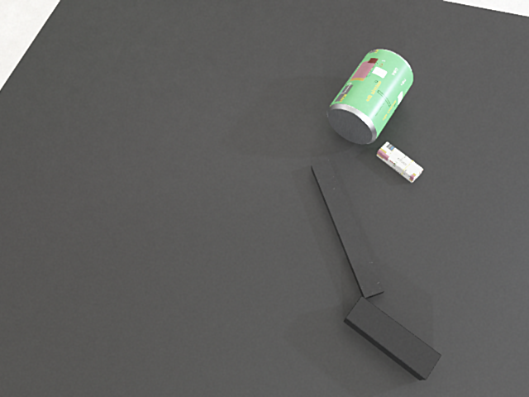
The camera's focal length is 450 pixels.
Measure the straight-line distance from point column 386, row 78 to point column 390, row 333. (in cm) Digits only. 31.1
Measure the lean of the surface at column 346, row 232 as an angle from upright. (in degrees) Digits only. 90
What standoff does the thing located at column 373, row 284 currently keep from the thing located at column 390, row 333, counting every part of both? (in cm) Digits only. 0.5
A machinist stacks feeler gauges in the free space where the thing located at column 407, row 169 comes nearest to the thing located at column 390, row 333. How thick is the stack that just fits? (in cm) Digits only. 17.2
